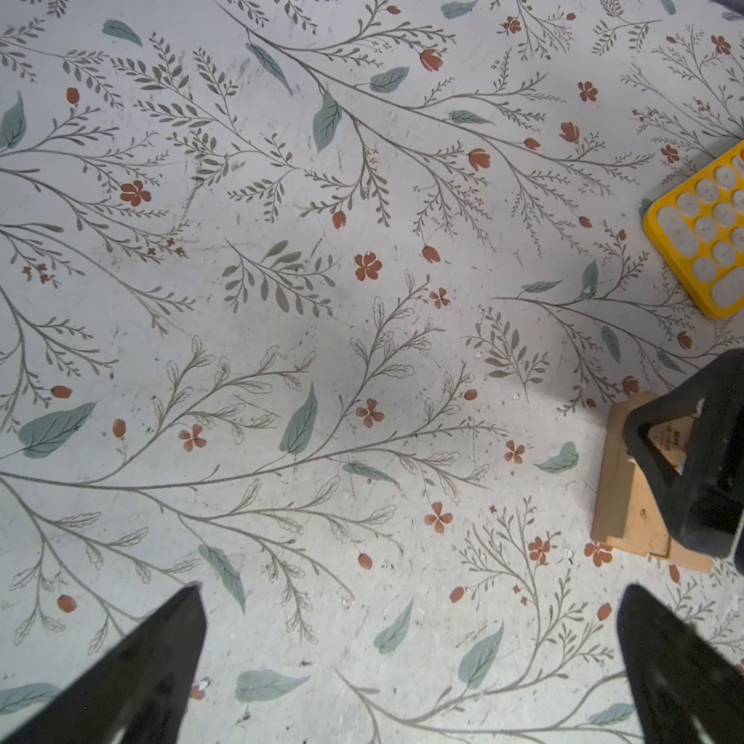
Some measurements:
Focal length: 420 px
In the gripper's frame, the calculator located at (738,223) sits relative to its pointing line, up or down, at 2 inches up.
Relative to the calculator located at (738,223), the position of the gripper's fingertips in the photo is lower.
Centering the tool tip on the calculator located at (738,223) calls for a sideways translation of 9 inches right.
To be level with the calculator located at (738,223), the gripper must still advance 9 inches.
